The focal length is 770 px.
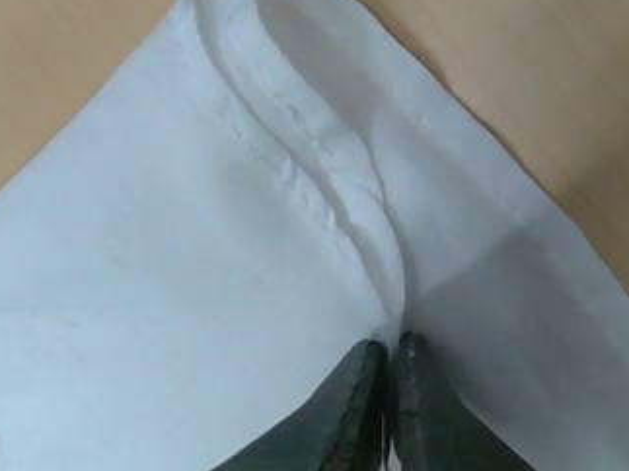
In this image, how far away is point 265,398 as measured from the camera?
0.525ft

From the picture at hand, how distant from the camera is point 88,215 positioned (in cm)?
16.8

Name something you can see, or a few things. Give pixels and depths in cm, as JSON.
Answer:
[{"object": "white shirt", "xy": [143, 292], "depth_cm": 16.7}]

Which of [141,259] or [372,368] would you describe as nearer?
[372,368]

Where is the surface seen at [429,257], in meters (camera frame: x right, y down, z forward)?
(0.021, 0.004, 0.141)

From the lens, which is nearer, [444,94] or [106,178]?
[444,94]

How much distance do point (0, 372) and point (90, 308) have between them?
0.033 meters

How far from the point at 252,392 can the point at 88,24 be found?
0.080 m

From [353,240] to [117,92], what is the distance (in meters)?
0.055

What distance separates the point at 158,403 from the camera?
17.2cm

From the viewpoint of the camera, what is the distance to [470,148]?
13.4 centimetres

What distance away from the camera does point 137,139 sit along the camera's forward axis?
0.158 m

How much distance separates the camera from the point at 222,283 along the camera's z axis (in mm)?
158

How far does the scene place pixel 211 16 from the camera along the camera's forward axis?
14.1 cm

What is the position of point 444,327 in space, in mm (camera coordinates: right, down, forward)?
(25, 18, 144)

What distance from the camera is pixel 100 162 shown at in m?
0.163

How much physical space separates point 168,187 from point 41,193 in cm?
3.2

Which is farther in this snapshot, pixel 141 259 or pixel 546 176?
pixel 141 259
